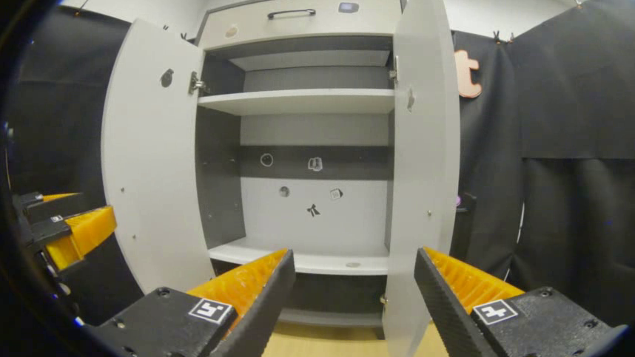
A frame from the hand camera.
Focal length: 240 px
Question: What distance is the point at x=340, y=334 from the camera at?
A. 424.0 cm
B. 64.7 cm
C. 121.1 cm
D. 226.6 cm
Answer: B. 64.7 cm

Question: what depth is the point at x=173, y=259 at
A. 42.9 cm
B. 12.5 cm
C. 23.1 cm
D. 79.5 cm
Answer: A. 42.9 cm

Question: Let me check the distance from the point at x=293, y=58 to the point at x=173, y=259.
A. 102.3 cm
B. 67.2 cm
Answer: B. 67.2 cm

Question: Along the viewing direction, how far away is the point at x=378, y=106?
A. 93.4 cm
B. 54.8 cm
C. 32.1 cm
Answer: B. 54.8 cm

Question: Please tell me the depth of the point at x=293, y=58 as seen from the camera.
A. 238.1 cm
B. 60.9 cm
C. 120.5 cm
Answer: B. 60.9 cm

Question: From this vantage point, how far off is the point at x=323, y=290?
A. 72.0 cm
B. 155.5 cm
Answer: A. 72.0 cm

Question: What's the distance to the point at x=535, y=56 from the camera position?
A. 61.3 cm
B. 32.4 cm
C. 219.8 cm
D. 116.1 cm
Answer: A. 61.3 cm

